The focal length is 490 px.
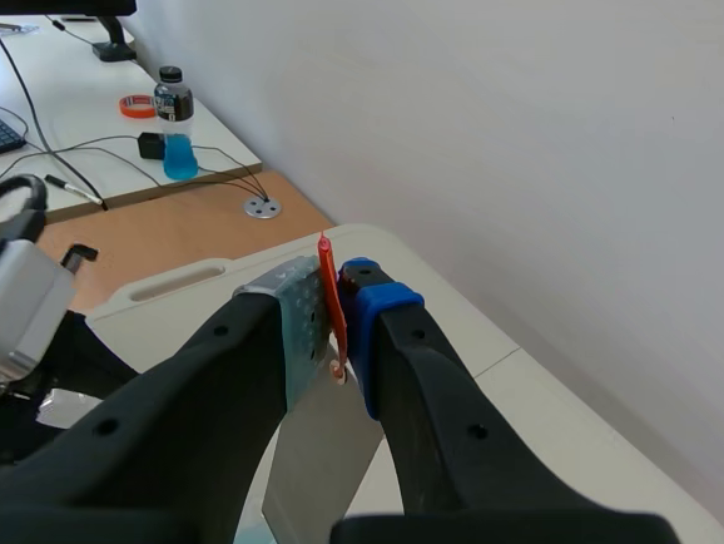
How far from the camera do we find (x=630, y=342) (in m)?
0.575

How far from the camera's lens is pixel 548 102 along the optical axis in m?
0.561

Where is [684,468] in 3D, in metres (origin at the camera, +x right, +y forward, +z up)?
(0.389, 0.572, -0.237)

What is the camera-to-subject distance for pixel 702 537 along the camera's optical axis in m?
0.401

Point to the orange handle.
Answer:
(328,291)

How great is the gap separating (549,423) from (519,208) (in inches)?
11.46

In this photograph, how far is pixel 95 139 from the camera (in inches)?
43.16

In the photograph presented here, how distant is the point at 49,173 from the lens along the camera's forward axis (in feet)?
3.223

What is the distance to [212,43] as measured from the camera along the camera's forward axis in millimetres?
1179

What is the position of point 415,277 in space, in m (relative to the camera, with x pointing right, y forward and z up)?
(0.065, 0.595, -0.007)

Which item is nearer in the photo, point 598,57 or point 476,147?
point 598,57

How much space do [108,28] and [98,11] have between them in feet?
0.861

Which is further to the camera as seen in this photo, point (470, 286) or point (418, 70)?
point (470, 286)

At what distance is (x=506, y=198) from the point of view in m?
0.653

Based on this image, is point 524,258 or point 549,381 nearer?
point 549,381

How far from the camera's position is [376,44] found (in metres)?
0.750

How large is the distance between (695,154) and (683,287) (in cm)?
14.2

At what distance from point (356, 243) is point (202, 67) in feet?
2.975
